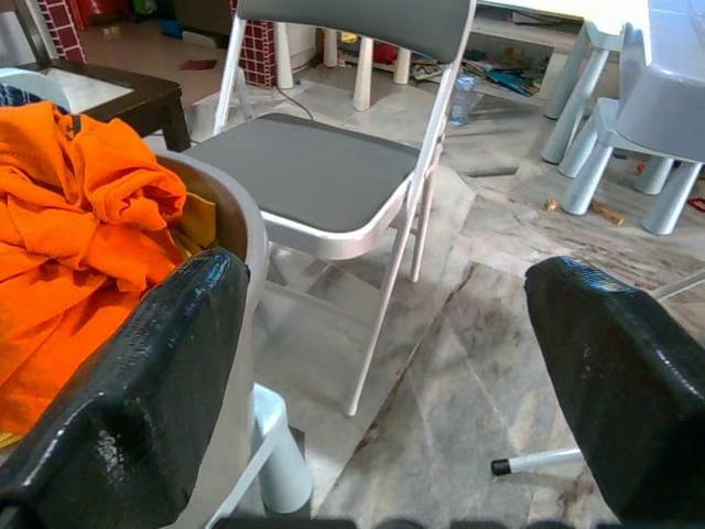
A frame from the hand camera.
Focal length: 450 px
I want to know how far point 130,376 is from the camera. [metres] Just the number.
0.059

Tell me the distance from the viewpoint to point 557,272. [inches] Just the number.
3.6

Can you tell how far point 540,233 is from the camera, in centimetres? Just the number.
139.5

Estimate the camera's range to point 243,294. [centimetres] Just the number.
10.2

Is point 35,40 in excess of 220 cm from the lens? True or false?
false

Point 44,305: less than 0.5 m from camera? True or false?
true

